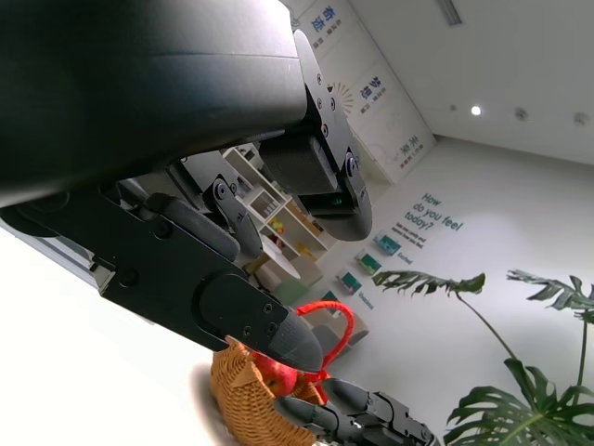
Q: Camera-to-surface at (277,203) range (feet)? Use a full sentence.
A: The surface at (277,203) lies at roughly 12.8 ft from the camera.
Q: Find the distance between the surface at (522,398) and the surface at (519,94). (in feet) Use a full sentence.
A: The distance of the surface at (522,398) from the surface at (519,94) is about 6.8 ft.
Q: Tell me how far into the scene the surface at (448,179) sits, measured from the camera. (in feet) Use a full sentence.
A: The surface at (448,179) has a depth from the camera of 11.9 ft.
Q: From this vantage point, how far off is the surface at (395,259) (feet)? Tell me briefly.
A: The depth of the surface at (395,259) is 11.3 ft.
